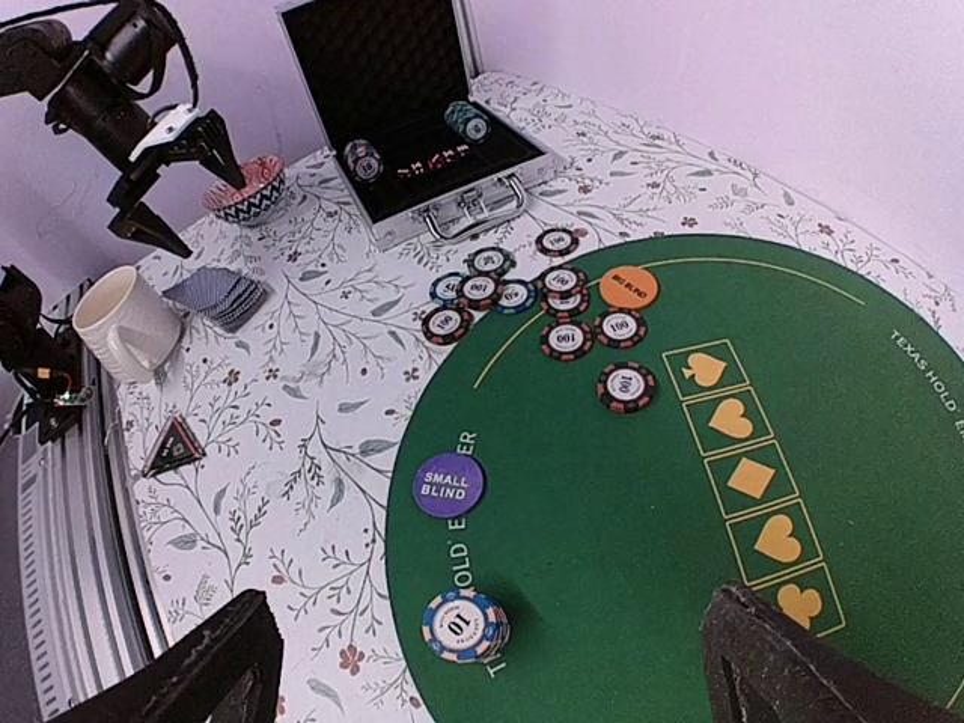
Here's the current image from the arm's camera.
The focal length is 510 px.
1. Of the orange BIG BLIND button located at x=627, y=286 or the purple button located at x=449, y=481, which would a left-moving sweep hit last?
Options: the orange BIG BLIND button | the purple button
the purple button
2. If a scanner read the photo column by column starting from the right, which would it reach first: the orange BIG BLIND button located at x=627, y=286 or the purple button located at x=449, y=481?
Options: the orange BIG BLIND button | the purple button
the orange BIG BLIND button
